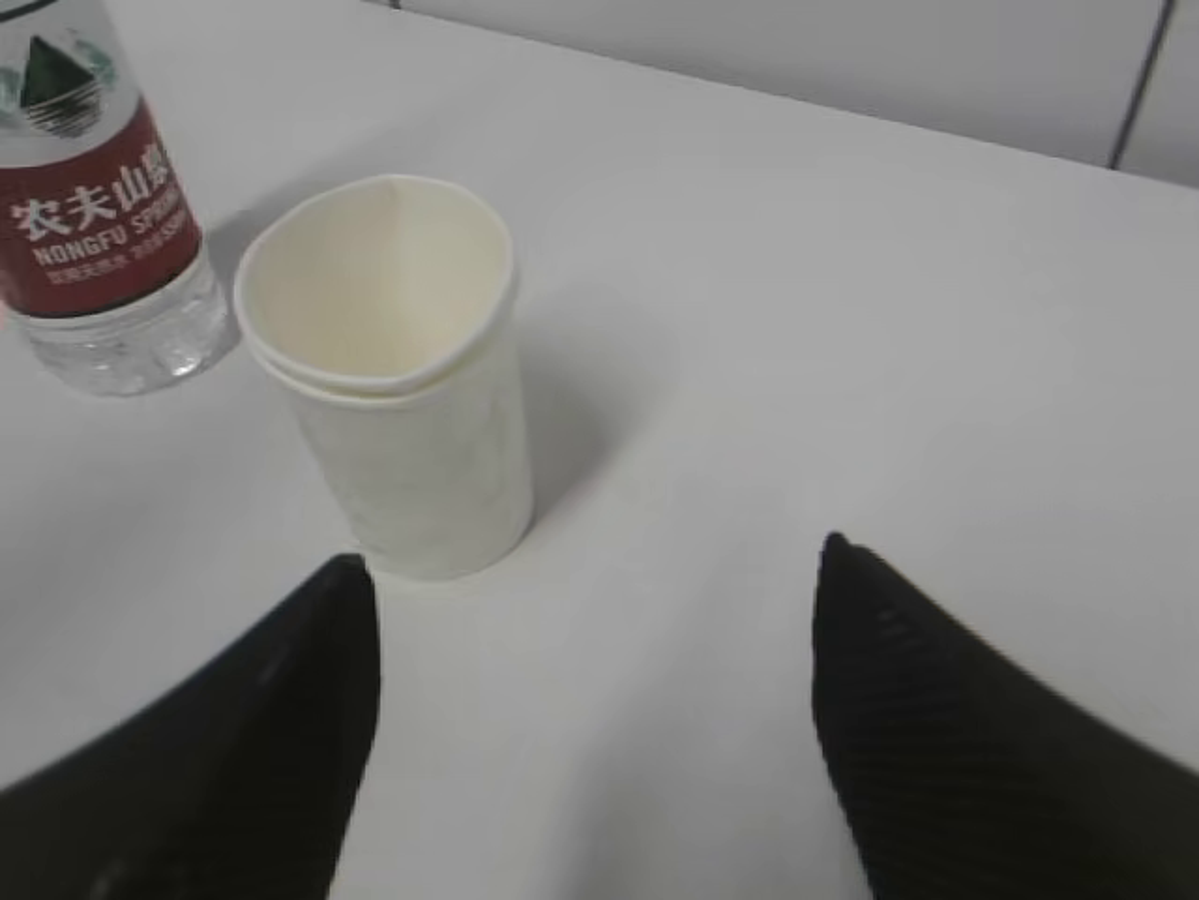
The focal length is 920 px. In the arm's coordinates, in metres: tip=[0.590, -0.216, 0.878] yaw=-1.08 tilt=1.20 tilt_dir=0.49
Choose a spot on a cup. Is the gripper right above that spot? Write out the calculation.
Cup: at (377, 295)
Going straight down, the gripper lands at: (589, 895)
Offset right in the picture ≈ -0.055 m
Offset up in the picture ≈ 0.129 m
Picture right, in the arm's axes = (cos(yaw), sin(yaw)) = (cos(-1.08), sin(-1.08)) = (0.471, -0.882)
Picture up, in the arm's axes = (-sin(yaw), cos(yaw)) = (0.882, 0.471)
Move = offset right × picture right + offset up × picture up = -0.055 × (0.471, -0.882) + 0.129 × (0.882, 0.471) = (0.088, 0.109) m
Goal = tip + move = (0.590, -0.216) + (0.088, 0.109) = (0.678, -0.107) m
Distance to move = √(0.088² + 0.109²) = 0.140 m
Lined up (within 0.02 m)? 0.140 ≥ 0.02, so no
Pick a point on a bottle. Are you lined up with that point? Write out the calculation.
Bottle: at (109, 289)
Going straight down, the gripper lands at: (589, 895)
Offset right in the picture ≈ -0.148 m
Offset up in the picture ≈ 0.168 m
Picture right, in the arm's axes = (cos(yaw), sin(yaw)) = (cos(-1.08), sin(-1.08)) = (0.471, -0.882)
Picture up, in the arm's axes = (-sin(yaw), cos(yaw)) = (0.882, 0.471)
Move = offset right × picture right + offset up × picture up = -0.148 × (0.471, -0.882) + 0.168 × (0.882, 0.471) = (0.078, 0.210) m
Goal = tip + move = (0.590, -0.216) + (0.078, 0.210) = (0.668, -0.006) m
Distance to move = √(0.078² + 0.210²) = 0.224 m
Lined up (within 0.02 m)? 0.224 ≥ 0.02, so no
